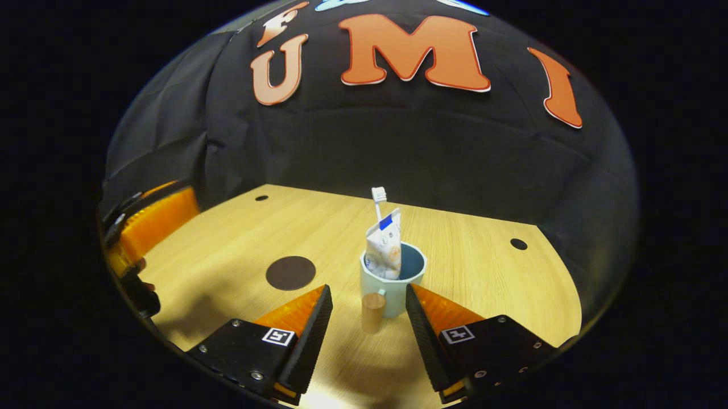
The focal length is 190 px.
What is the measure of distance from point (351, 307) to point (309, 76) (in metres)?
0.634

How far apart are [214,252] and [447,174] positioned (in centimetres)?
61.9

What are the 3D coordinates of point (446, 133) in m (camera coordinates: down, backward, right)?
(-0.208, -0.371, 0.195)

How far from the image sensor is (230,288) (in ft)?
0.742

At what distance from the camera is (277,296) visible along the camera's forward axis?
9.18 inches

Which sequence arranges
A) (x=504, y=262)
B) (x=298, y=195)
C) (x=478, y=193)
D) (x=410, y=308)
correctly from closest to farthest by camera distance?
(x=410, y=308)
(x=504, y=262)
(x=478, y=193)
(x=298, y=195)

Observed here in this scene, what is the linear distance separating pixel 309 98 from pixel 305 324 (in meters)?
0.578

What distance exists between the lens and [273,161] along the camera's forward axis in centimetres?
63.8

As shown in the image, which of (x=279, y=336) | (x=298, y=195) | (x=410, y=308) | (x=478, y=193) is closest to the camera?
(x=279, y=336)

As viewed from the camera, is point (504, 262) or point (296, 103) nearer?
point (504, 262)

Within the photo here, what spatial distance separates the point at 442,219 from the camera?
1.563 feet

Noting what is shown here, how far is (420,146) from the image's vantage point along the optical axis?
0.420 metres

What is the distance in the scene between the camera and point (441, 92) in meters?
0.308

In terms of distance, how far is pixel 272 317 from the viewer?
8.8 cm

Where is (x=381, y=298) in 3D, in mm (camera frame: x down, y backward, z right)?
(92, -148, 15)

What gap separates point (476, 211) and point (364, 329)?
473mm

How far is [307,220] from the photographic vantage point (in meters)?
0.453

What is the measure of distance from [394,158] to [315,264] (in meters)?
0.358

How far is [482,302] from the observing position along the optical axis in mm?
213

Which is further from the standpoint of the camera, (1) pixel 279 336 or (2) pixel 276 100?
(2) pixel 276 100

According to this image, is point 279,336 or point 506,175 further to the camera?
point 506,175

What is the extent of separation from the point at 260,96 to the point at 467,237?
84.3 centimetres

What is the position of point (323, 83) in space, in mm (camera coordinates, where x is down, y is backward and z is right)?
(-403, -387, -116)
